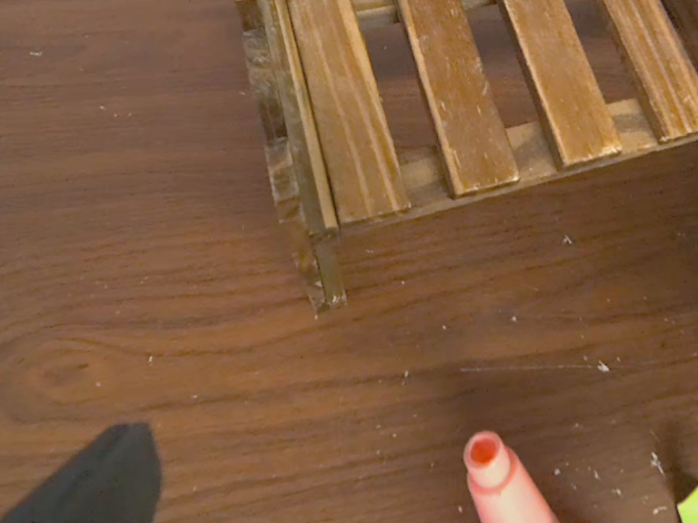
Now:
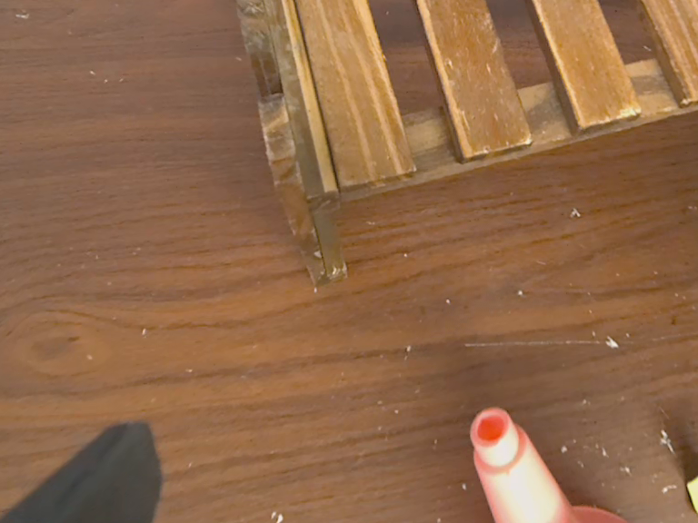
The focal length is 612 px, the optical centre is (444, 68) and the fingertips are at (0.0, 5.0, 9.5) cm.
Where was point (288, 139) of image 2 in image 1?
[292, 180]
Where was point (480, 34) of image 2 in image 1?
[470, 77]
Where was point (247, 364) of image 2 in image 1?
[250, 390]
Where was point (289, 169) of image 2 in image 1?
[293, 208]
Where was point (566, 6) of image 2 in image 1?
[552, 50]
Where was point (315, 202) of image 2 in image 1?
[317, 237]
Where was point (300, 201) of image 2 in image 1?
[302, 236]
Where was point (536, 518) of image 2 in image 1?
out of view
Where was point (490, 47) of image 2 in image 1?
[480, 90]
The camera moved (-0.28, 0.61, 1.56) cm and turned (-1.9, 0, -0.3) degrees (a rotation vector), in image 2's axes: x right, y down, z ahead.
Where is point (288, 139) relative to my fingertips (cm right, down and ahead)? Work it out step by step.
In image 1: (292, 180)
Lens distortion: small, but non-square pixels can throw off triangulation
Estimated depth ≈ 18.3 cm
Right of the camera = (x − centre x) × depth / focal length = (288 − 444) × 18.3 / 612 = -4.7 cm
Down from the camera = (y − centre y) × depth / focal length = (139 − 68) × 18.3 / 612 = 2.1 cm
From the fingertips = (right, down, depth) − fingertips = (-4.7, 2.1, 18.3) − (0.0, 5.0, 9.5) = (-4.7, -2.9, 8.8) cm
If I closed now, would that point be between the fingertips? no
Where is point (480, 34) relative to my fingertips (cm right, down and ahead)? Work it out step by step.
In image 1: (470, 77)
Lens distortion: small, but non-square pixels can throw off triangulation
Estimated depth ≈ 20.9 cm
Right of the camera = (x − centre x) × depth / focal length = (480 − 444) × 20.9 / 612 = 1.2 cm
Down from the camera = (y − centre y) × depth / focal length = (34 − 68) × 20.9 / 612 = -1.2 cm
From the fingertips = (right, down, depth) − fingertips = (1.2, -1.2, 20.9) − (0.0, 5.0, 9.5) = (1.2, -6.2, 11.4) cm
If I closed now, would that point be between the fingertips? no
